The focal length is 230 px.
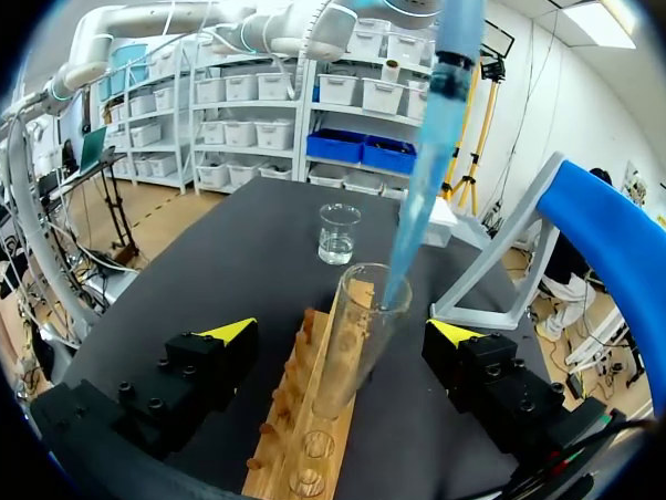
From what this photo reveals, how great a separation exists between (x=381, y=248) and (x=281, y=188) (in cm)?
33.5

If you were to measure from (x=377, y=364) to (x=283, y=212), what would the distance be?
1.228 ft

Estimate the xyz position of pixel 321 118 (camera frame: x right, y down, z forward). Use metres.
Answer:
(-0.121, -1.241, 1.970)

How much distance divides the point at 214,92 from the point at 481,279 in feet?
7.482

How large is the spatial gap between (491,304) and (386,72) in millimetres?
1470

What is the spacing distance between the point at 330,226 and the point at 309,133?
163.7 centimetres

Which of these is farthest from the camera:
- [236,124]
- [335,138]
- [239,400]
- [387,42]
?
[335,138]

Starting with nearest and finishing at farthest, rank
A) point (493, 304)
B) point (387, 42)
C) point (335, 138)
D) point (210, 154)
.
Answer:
point (493, 304) < point (387, 42) < point (335, 138) < point (210, 154)

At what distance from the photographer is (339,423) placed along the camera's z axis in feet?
0.411

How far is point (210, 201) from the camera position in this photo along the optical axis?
2064 millimetres

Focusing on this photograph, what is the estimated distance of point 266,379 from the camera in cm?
21.9

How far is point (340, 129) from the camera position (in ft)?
6.660

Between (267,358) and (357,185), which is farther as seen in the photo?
(357,185)

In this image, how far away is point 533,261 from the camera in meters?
0.231

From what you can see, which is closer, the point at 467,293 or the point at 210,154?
the point at 467,293

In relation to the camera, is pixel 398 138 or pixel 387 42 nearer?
pixel 387 42

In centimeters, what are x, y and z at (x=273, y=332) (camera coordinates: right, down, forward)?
(-7.4, 10.2, 27.2)

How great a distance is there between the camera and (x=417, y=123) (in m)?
1.417

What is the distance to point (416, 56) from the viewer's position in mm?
1151

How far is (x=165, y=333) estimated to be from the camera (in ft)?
0.770

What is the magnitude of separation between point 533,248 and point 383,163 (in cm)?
203.3

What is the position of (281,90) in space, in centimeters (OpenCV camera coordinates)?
(-41.8, -124.0, 148.4)

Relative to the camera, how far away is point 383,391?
0.220 metres
